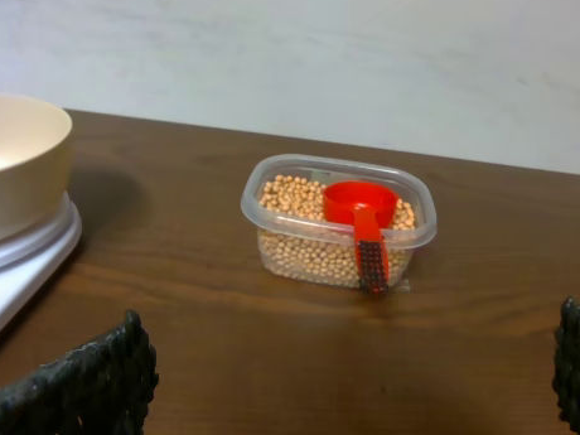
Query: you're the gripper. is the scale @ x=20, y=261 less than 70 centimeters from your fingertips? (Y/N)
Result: Y
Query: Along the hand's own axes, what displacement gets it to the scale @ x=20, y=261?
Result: 23.4 centimeters left, 8.6 centimeters down and 17.5 centimeters forward
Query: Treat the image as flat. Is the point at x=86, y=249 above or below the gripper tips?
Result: above
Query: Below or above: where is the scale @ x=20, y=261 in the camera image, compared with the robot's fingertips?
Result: above
